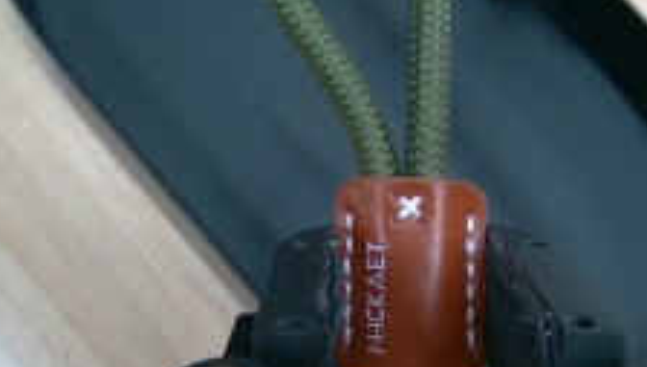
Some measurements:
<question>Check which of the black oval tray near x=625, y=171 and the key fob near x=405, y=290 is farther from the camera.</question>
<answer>I'd go with the black oval tray.</answer>
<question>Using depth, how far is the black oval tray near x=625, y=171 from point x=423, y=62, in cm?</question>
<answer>Close to 15.5 cm.</answer>
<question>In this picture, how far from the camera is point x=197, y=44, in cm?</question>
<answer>23.3 cm or so.</answer>
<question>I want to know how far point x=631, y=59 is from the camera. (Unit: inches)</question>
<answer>It's about 8.6 in away.</answer>
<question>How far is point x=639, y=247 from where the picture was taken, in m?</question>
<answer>It's 0.215 m away.</answer>
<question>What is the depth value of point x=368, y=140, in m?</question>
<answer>Point x=368, y=140 sits about 0.100 m away.</answer>
